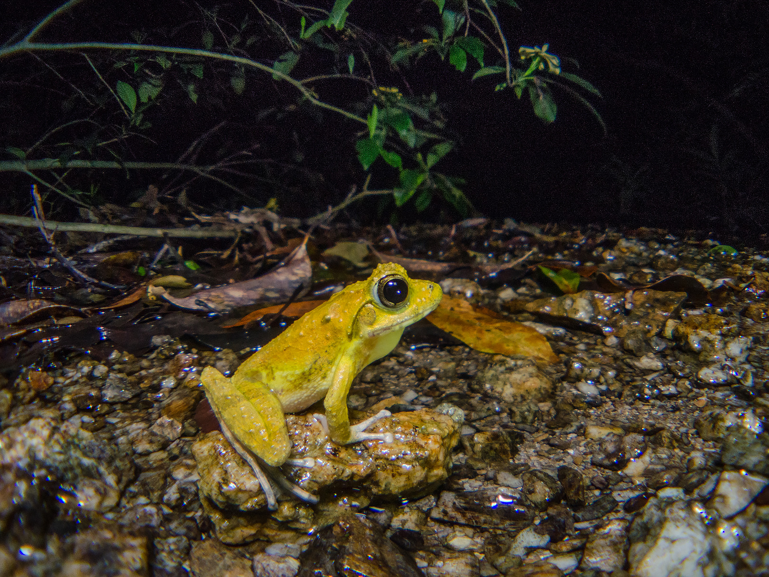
(1) Would the small rock at pixel <736, 492> make it through a 0.8 inches-wide passage?
Solution: yes
(2) How wide is the white stone at pixel <670, 541>, for grasping purposes? Use a full sentence.
Solution: A gripper closing on the white stone at pixel <670, 541> needs an opening of about 0.8 inches.
(3) I'm wondering how far the white stone at pixel <670, 541> is from the small rock at pixel <736, 492>. Use a full sentence.
Solution: In the real scene, the small rock at pixel <736, 492> and the white stone at pixel <670, 541> are separated by 0.8 inches, point to point.
